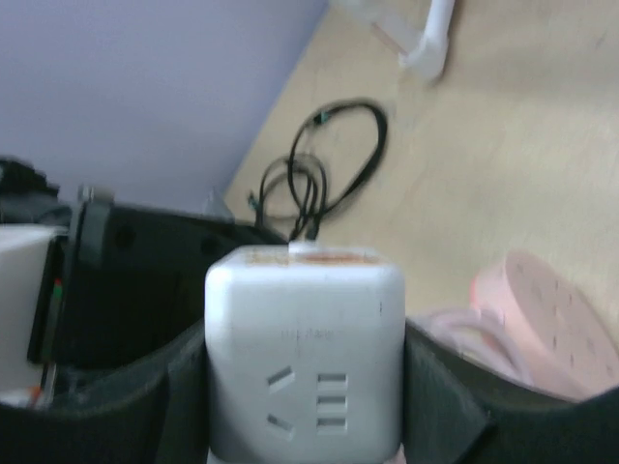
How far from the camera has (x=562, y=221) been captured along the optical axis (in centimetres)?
31.9

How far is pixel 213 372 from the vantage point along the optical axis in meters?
0.110

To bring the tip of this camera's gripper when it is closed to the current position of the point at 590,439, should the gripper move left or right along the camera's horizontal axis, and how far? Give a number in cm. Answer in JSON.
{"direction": "right", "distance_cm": 3.0}

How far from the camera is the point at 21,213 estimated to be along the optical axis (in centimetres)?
20.5

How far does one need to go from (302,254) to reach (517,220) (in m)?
0.277

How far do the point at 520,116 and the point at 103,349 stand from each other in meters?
0.373

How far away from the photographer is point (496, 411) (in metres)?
0.056

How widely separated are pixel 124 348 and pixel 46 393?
0.098 feet

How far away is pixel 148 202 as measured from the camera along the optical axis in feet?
2.418

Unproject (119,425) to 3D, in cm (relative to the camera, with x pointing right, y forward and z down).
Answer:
(-2.7, 5.9, 2.8)

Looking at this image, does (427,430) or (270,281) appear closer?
(427,430)

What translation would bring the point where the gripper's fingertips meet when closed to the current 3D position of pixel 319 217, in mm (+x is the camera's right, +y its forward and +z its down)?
(14, 389, -47)

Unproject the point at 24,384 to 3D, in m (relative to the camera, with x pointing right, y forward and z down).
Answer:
(-0.100, 0.145, 0.053)

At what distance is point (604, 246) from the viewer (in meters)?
0.292

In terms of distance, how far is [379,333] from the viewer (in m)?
0.111

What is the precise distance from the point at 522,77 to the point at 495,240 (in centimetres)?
15.6

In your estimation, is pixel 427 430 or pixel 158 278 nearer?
pixel 427 430

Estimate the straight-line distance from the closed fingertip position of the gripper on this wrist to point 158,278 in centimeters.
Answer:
5.9

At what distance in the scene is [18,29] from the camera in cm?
55.4

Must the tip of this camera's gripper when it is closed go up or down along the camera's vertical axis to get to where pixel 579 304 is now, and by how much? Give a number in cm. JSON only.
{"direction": "down", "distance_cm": 2.1}

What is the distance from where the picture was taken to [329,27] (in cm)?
67.7

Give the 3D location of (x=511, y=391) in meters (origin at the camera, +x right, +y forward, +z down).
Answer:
(0.034, 0.070, 0.027)

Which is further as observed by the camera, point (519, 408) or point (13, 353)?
point (13, 353)

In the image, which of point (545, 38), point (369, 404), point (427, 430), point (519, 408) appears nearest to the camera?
point (519, 408)

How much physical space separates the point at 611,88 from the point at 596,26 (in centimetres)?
6.5

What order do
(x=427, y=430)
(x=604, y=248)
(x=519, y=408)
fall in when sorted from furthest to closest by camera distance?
(x=604, y=248)
(x=427, y=430)
(x=519, y=408)

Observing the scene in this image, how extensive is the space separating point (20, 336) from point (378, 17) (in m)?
0.374
